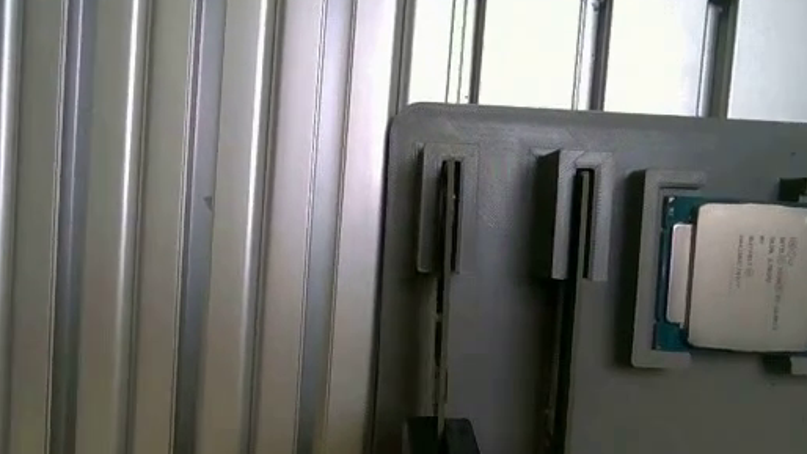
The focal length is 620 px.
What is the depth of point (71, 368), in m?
0.199
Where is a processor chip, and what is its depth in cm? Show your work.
Location: (759, 252)
Edges: (750, 351), (762, 204)
Size in pixels = sqrt((762 - 750)^2 + (351 - 204)^2) = 147 px
Actual size ≈ 4.2 cm
Distance = focal length * actual size / size in pixels = 620 * 4.2 / 147 = 17.7 cm
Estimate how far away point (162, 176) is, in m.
0.195
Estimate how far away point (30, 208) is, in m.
0.195
